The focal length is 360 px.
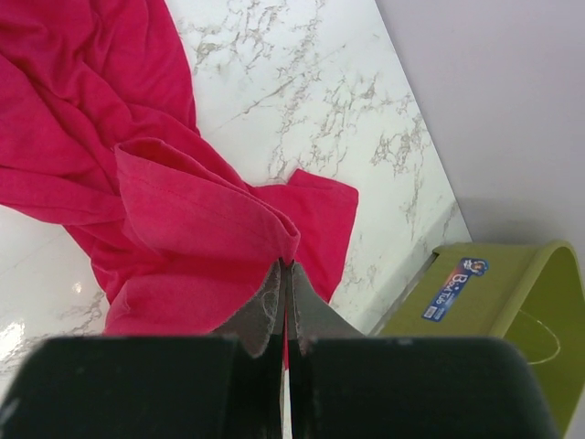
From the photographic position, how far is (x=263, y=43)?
1.314 ft

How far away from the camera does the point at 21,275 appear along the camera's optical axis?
28.6 cm

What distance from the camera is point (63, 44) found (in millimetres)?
279

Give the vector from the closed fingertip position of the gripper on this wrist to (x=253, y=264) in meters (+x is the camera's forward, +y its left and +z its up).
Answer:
(0.027, 0.016, -0.001)

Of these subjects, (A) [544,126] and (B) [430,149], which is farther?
(B) [430,149]

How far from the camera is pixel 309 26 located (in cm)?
43.4

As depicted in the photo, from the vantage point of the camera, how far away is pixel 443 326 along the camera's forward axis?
428 millimetres

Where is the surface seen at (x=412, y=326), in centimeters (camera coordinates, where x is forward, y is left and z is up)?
(45.8, -15.7, -13.7)

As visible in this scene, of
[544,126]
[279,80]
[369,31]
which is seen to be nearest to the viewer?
[279,80]

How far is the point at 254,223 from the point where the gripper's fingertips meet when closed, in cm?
3.1

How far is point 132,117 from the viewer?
0.305m

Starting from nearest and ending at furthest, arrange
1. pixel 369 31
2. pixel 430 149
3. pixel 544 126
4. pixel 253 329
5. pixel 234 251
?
pixel 253 329, pixel 234 251, pixel 544 126, pixel 369 31, pixel 430 149

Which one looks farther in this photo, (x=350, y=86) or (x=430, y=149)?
(x=430, y=149)

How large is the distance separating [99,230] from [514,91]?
49.6 cm

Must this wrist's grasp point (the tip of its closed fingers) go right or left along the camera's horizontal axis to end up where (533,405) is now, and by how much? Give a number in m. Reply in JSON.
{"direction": "right", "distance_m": 0.023}

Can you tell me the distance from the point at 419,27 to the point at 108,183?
1.434 feet

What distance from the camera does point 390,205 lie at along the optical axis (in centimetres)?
52.4

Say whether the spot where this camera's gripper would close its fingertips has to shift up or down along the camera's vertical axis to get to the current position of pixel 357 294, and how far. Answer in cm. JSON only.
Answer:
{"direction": "down", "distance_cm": 8.1}

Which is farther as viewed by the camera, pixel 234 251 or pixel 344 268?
pixel 344 268

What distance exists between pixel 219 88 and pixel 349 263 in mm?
272

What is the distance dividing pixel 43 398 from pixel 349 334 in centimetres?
5.8

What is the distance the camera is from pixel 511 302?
0.399 meters

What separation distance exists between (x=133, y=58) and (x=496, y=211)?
0.553 m

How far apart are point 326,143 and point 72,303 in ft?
1.065

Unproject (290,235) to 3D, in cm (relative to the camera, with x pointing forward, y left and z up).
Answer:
(15.4, 0.0, -0.7)

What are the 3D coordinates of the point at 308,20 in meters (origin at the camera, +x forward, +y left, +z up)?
(0.433, -0.021, 0.243)

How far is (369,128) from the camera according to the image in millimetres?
495
